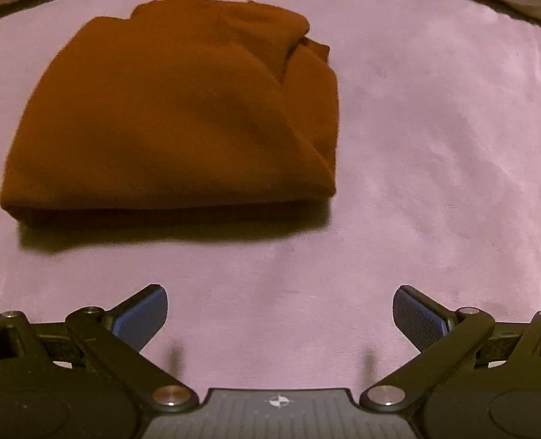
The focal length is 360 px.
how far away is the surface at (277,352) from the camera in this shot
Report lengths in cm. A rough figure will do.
19 cm

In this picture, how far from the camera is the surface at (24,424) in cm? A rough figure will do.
4 cm

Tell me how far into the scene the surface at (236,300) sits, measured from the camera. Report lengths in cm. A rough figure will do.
20 cm

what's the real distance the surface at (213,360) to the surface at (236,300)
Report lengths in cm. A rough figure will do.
4 cm

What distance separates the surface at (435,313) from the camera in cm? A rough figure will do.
10 cm

